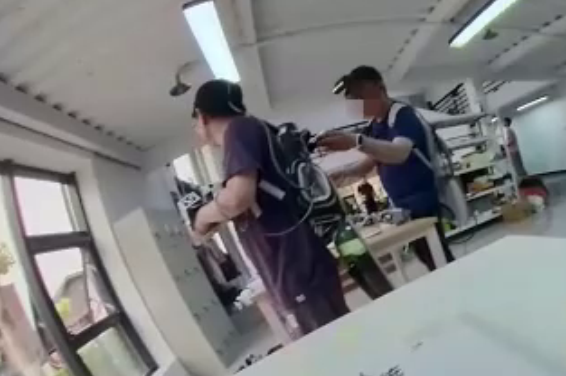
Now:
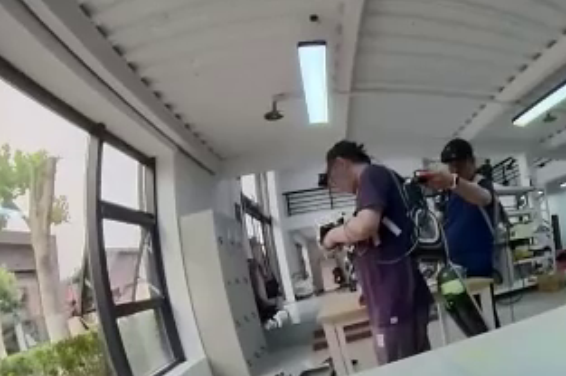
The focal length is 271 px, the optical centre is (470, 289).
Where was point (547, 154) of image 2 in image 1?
[497, 76]
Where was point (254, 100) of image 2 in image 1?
[157, 80]
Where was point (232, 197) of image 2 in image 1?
[166, 187]
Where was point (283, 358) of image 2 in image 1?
[255, 338]
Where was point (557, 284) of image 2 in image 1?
[523, 213]
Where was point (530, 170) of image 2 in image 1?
[480, 95]
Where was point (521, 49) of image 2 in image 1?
out of view
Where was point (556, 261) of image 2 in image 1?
[518, 188]
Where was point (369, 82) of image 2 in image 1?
[276, 27]
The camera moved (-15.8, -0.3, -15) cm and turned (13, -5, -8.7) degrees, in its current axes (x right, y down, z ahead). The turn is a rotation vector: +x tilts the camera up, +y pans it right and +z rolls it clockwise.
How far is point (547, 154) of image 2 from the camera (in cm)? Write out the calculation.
Match in image 1: (497, 76)
Lens distortion: too large to triangulate
Depth by eye ~ 459.4 cm
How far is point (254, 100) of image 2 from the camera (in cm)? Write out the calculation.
Match in image 1: (157, 80)
Lens distortion: too large to triangulate
Depth by eye ~ 200.2 cm
